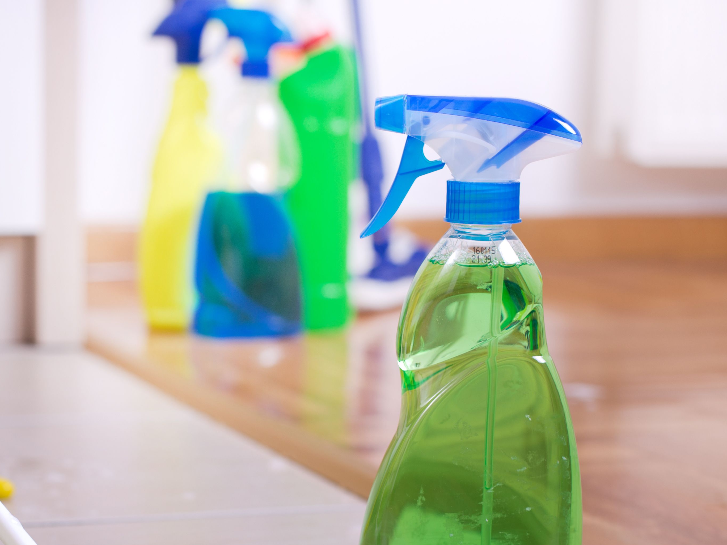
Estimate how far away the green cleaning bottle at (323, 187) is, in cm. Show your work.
Edges: (314, 51), (334, 327)
Real span ≈ 25.5 cm
Span in pixels = √((334 − 314)² + (327 − 51)²) = 277 px
Focal length ≈ 2800 px
Distance = focal length × real span ÷ span in pixels = 2800 × 25.5 ÷ 277 = 257.8 cm
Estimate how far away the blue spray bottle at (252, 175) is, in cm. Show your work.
Edges: (258, 10), (246, 339)
Real span ≈ 29.0 cm
Span in pixels = √((258 − 246)² + (339 − 10)²) = 329 px
Distance = focal length × real span ÷ span in pixels = 2800 × 29.0 ÷ 329 = 246.8 cm
